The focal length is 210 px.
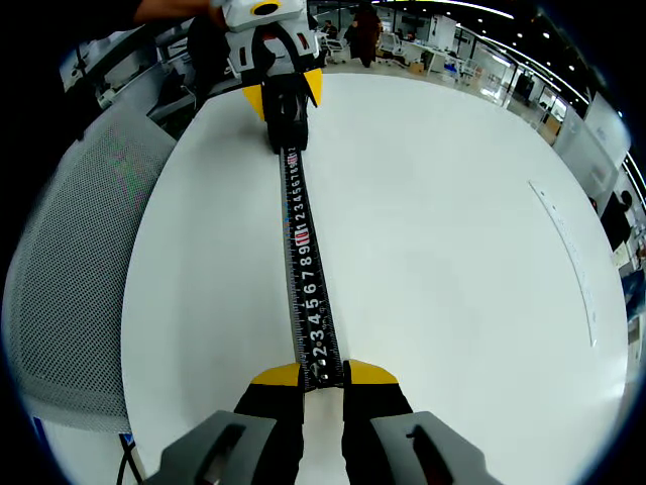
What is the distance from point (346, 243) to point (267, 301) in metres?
0.077

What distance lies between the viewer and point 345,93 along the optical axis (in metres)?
0.304

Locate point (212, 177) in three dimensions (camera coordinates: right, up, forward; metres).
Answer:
(-0.135, 0.093, 0.215)

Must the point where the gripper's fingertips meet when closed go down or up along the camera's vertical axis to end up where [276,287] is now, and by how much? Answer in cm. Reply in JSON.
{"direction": "up", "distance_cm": 3.8}

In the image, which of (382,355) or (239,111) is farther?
(239,111)

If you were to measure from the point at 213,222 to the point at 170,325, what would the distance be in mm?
106

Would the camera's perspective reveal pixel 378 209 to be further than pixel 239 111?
No

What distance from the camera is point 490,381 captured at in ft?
0.378

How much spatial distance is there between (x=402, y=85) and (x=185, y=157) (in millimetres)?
457

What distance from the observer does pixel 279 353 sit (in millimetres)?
137

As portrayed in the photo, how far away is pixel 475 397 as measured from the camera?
0.111 m

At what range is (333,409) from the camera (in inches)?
4.64

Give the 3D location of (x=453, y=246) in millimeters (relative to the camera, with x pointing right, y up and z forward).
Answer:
(114, 9, 168)

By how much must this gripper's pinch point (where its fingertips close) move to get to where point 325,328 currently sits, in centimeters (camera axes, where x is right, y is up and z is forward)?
(-0.5, 2.1, -1.0)

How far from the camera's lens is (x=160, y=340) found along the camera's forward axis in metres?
0.137

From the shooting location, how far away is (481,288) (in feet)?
0.493

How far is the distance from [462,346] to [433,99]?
0.442m

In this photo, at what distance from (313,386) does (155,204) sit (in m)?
0.276

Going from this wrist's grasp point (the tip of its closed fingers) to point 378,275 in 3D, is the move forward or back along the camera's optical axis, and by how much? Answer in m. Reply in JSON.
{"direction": "forward", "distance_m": 0.034}

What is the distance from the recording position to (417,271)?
0.523 ft

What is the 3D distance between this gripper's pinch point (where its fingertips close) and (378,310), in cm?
4.6

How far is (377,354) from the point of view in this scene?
0.135 metres

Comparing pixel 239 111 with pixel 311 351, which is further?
pixel 239 111

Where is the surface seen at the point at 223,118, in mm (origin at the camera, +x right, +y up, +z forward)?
(-186, 247, 293)

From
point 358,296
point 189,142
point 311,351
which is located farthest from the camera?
point 189,142

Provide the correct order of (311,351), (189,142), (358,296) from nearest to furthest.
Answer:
(311,351), (358,296), (189,142)

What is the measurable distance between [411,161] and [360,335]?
7.67 inches
